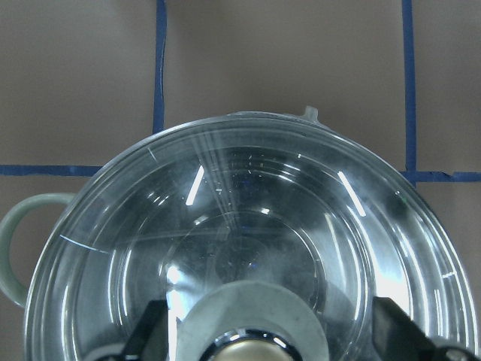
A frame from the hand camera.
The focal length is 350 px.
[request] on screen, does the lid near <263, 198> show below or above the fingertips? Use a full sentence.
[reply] In the camera image, the lid near <263, 198> is above the fingertips.
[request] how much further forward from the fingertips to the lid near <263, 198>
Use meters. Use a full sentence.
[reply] The remaining forward travel before the fingers are even with the lid near <263, 198> is 0.119 m.
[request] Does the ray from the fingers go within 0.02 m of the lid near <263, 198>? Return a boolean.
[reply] False
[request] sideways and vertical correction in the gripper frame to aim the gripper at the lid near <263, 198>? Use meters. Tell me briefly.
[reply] Move 0.005 m to the right and 0.030 m up.
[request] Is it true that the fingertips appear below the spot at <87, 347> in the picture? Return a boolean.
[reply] False.
